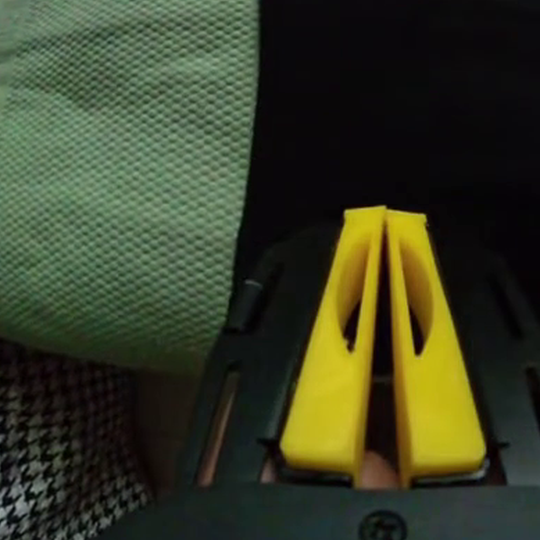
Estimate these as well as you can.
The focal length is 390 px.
(1) Please report the distance between the lens and point (190, 279). Report lengths in inches. Format: JSON
Solution: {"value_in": 14.2}
(2) Tell me the distance from the viewpoint to point (142, 381). Report lengths in inches. Format: JSON
Solution: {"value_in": 41.4}
(3) Is point (56, 239) or point (369, 176) the nearer one? Format: JSON
Solution: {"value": "point (369, 176)"}
(4) Camera-to-point (412, 185) range? Report lengths in inches. Format: JSON
Solution: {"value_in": 12.2}
(5) please estimate depth for point (325, 161)
Report lengths in inches. Format: JSON
Solution: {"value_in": 12.8}
(6) Quick one: depth of point (530, 17)? Report lengths in inches. Format: JSON
Solution: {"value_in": 10.6}
